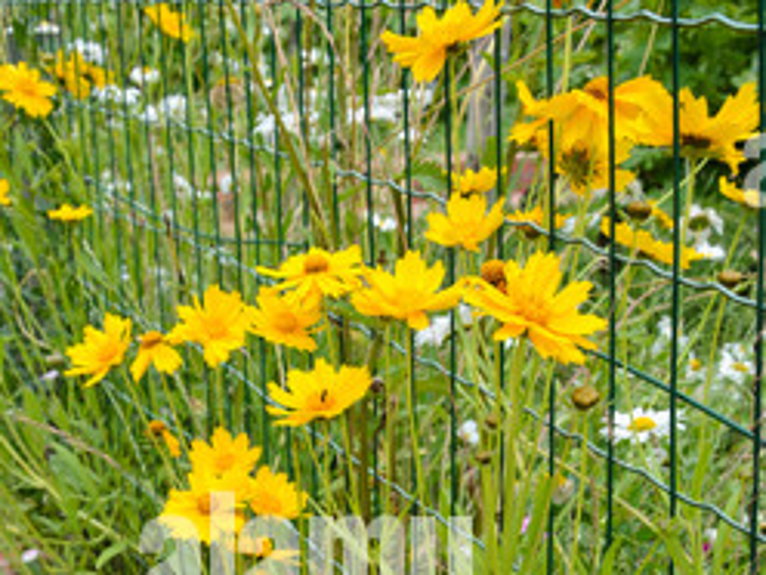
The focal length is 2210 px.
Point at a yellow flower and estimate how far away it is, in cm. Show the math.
Position in the image: (538, 307)
Edge pixels: (471, 279), (597, 332)
Apparent span = √((597 − 471)² + (332 − 279)²) = 137 px
True span ≈ 6.9 cm
Depth = focal length × true span / apparent span = 2210 × 6.9 / 137 = 111.3 cm
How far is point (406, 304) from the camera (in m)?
1.21
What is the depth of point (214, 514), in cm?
131.9
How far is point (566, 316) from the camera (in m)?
1.12
